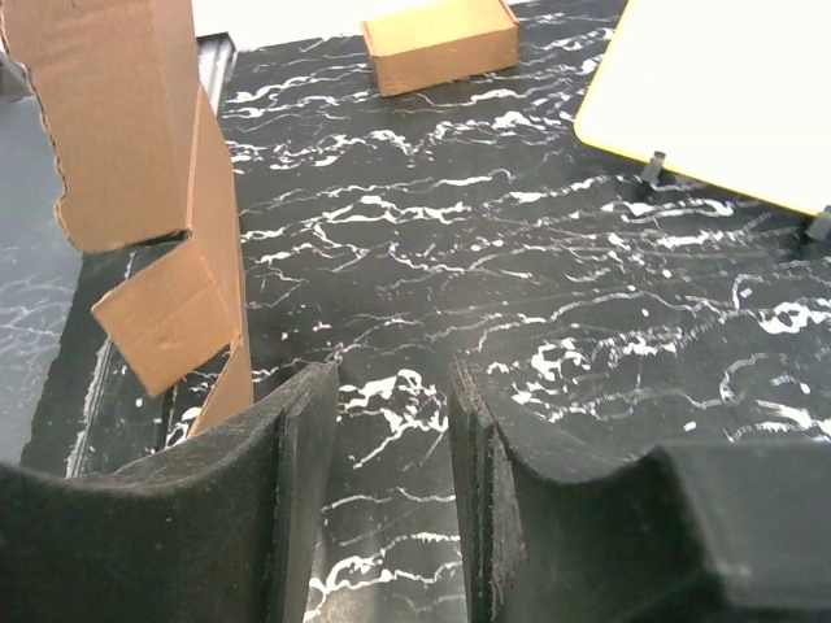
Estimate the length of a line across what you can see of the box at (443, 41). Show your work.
Physical size ≈ 17.9 cm
Edge pixels: (372, 59), (517, 24)
Size in the image = √((517 − 372)² + (59 − 24)²) = 149 px
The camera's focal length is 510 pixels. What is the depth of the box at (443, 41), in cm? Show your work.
Depth = focal length × physical size / size in the image = 510 × 17.9 / 149 = 61.3 cm
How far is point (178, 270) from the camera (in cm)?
17.7
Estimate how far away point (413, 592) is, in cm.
33.8
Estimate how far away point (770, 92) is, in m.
0.457
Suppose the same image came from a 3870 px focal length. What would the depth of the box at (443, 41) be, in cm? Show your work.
Depth = focal length × physical size / size in the image = 3870 × 17.9 / 149 = 464.9 cm
